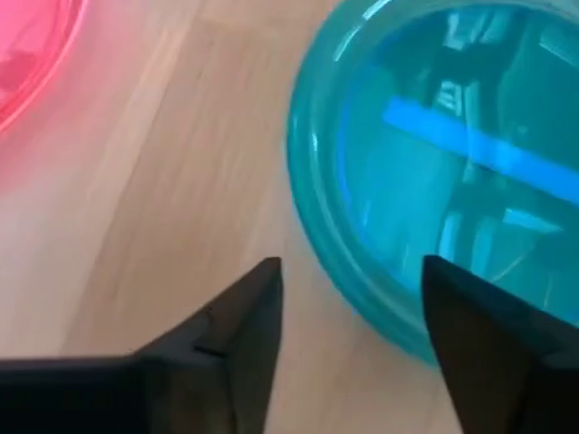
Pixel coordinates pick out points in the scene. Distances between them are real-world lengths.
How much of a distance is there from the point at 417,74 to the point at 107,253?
0.124m

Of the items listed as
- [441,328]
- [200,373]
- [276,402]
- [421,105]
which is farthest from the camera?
[421,105]

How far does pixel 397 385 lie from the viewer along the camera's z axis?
124mm

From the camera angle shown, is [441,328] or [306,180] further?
[306,180]

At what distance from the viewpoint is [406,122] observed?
14.5cm

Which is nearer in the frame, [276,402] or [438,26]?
[276,402]

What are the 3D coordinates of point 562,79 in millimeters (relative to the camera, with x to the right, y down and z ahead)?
(102, -51, 145)

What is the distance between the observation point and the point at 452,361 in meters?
0.085

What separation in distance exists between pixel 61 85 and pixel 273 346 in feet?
0.389

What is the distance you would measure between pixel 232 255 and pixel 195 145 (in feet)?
0.127

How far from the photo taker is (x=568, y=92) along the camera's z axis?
0.472 feet

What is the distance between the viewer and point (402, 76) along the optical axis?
0.480 feet

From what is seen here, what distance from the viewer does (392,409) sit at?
0.123 m

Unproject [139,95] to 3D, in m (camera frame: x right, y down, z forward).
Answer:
(-0.051, -0.041, 0.140)

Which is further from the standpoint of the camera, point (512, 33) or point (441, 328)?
point (512, 33)

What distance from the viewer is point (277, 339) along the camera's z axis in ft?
0.313

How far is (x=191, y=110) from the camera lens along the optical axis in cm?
13.8

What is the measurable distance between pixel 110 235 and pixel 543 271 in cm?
14.5

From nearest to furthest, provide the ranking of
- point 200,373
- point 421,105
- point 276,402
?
point 200,373 → point 276,402 → point 421,105

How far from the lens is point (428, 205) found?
140mm

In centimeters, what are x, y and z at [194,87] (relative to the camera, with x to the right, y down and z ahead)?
(-3.2, -4.4, 14.0)

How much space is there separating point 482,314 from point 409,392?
0.064m

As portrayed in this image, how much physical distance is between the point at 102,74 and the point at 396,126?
0.105 meters
